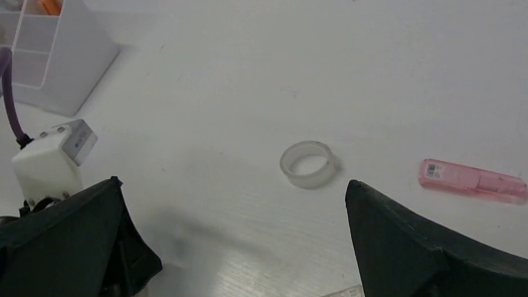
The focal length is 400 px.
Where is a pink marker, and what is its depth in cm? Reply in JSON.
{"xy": [441, 175], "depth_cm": 35.1}
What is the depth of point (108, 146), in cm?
54.6
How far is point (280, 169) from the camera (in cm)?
43.1
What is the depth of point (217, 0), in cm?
64.4
